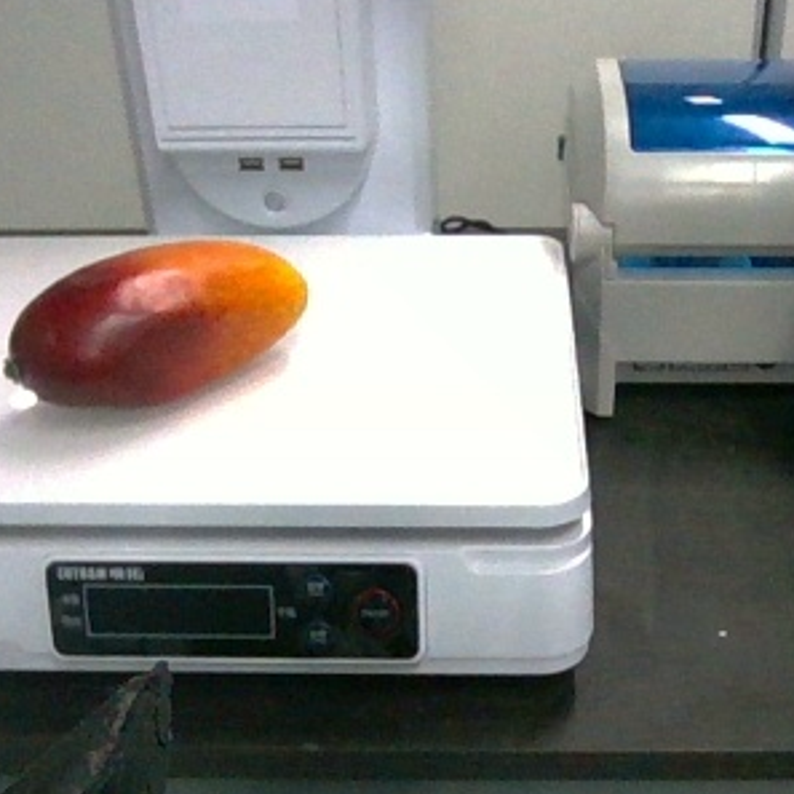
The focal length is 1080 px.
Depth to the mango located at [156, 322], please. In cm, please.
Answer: about 40.0 cm
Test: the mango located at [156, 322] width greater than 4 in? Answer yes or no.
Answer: no
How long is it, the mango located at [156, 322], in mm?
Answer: about 122 mm
